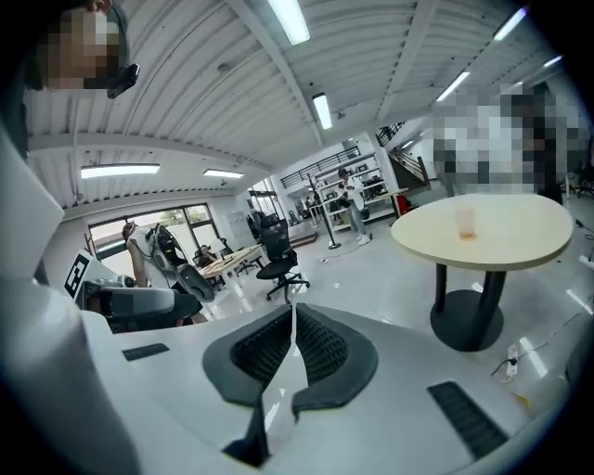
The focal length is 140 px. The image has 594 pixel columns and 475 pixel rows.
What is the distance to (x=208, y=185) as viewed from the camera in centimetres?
395.7

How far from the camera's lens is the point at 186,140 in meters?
1.797

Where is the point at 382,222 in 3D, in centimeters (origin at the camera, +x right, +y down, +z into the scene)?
(239.5, -31.3, 339.4)

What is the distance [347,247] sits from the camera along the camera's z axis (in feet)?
9.152

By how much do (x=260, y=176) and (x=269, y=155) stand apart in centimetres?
112.8

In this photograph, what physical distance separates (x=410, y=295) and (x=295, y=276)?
1.572 meters

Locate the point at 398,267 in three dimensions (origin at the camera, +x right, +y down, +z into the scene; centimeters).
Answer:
(130.9, 42.5, 148.7)

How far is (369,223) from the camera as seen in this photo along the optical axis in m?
3.796

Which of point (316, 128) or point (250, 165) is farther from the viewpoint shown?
point (250, 165)

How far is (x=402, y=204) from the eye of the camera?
318.3 centimetres

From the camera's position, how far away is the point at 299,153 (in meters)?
4.374

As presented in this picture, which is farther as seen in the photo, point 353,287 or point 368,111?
point 368,111

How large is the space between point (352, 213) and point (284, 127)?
2450 mm

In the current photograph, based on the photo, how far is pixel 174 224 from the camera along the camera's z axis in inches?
132.59

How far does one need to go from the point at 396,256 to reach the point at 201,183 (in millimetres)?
4984

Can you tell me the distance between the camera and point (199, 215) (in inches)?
163.69

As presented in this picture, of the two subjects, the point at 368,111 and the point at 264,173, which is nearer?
the point at 368,111

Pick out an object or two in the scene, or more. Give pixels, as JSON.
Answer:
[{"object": "table", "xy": [520, 227]}, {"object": "cup", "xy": [464, 222]}]
